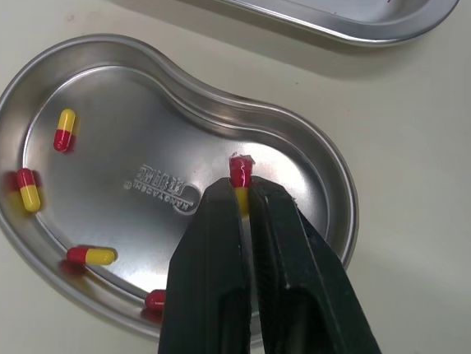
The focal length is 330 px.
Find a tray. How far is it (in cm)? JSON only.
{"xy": [152, 123], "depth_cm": 16.5}
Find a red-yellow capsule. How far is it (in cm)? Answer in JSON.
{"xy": [25, 174], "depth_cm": 15.6}
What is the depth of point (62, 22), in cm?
19.3
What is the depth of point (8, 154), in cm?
15.7
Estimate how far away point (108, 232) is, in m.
0.157
